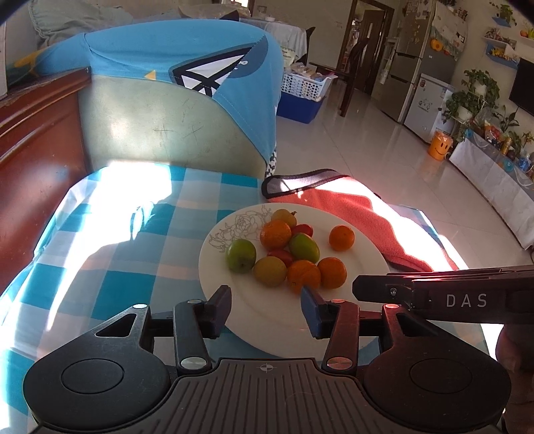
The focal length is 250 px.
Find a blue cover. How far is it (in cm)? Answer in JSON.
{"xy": [195, 54], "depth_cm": 25.6}
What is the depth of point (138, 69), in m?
0.256
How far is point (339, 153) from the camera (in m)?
1.389
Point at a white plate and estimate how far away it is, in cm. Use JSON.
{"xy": [266, 317], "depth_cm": 20.5}
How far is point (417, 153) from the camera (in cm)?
185.1
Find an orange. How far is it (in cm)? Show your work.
Position in the image: (332, 270)
Edges: (329, 257), (336, 288)
Apparent size = sqrt((336 - 329)^2 + (288 - 257)^2) = 32 px
Actual size: about 3.0 cm
Distance = focal length * actual size / apparent size = 250 * 3.0 / 32 = 23.4 cm
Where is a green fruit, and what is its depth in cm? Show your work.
Position in the image: (240, 253)
Edges: (238, 272), (243, 239)
Apparent size = sqrt((243 - 238)^2 + (272 - 239)^2) = 33 px
Actual size: about 3.2 cm
Distance = focal length * actual size / apparent size = 250 * 3.2 / 33 = 24.2 cm
